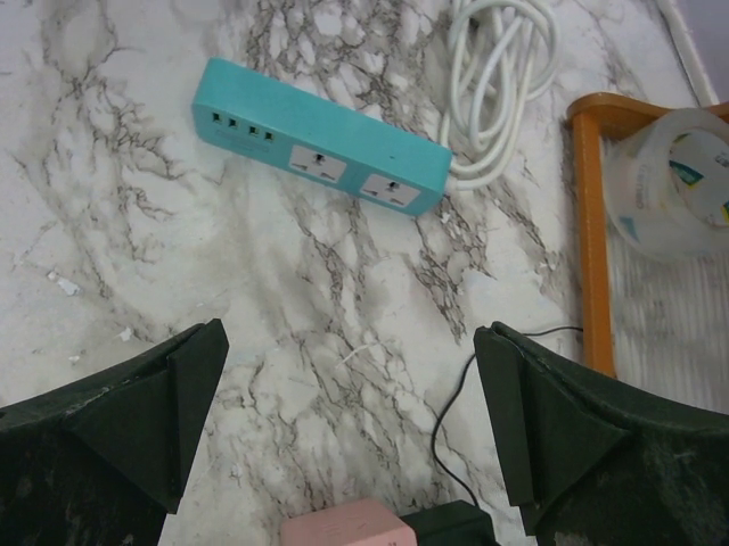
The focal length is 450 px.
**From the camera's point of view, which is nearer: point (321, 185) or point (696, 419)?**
point (696, 419)

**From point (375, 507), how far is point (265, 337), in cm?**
about 11.8 centimetres

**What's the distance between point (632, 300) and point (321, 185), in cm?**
about 26.3 centimetres

